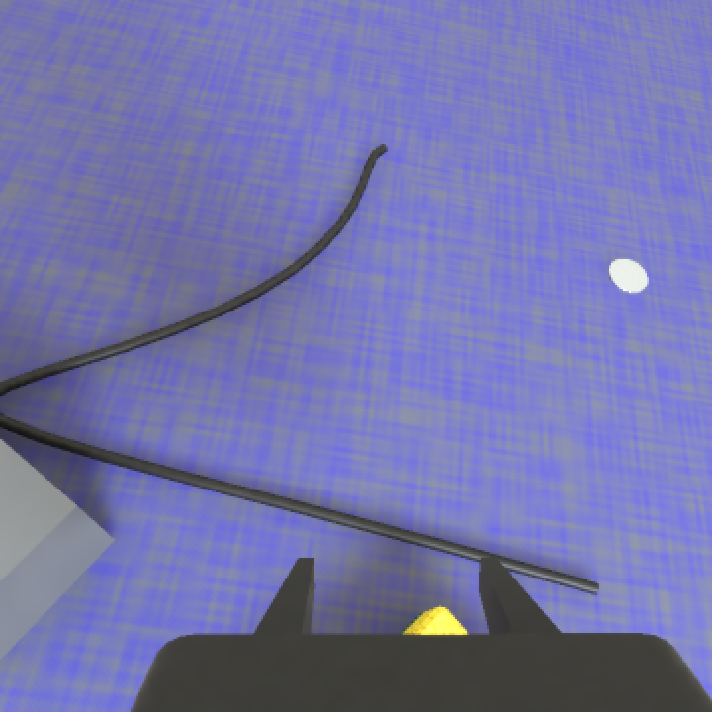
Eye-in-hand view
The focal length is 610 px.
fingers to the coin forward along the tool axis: 18.7 cm
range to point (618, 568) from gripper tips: 14.1 cm
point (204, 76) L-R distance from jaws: left 10.0 cm
